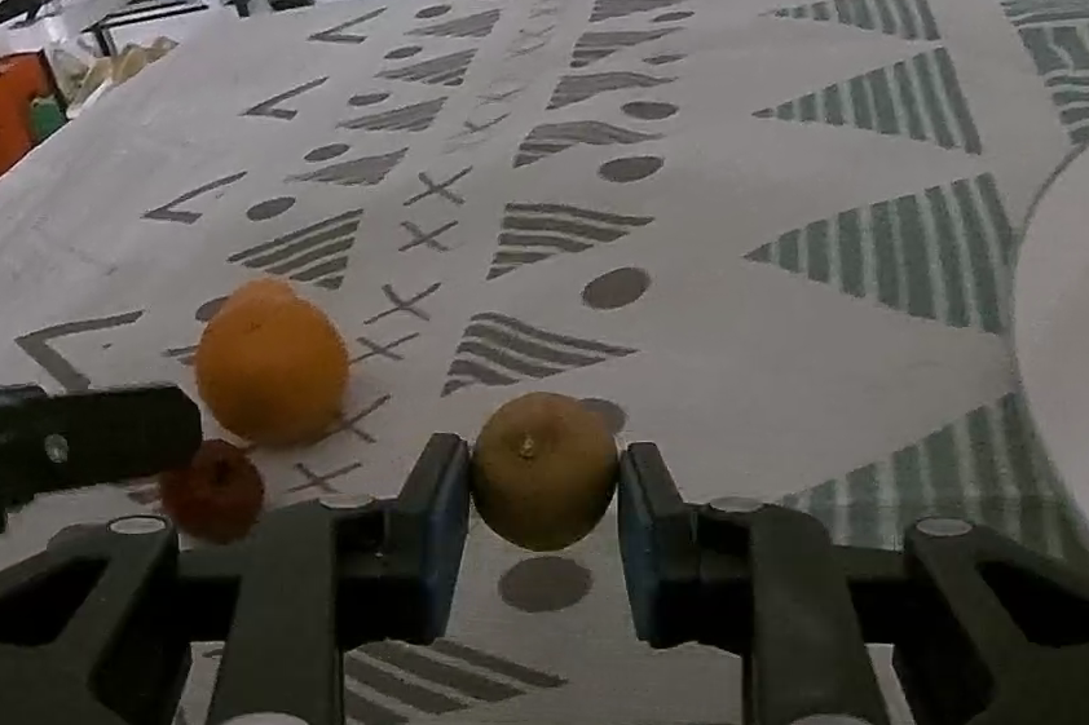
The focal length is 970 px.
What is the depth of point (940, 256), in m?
0.238
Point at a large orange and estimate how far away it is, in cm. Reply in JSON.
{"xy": [274, 365], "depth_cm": 22.4}
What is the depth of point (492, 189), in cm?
30.6
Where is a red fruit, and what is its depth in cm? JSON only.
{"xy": [216, 498], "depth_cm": 20.3}
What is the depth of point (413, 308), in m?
0.276
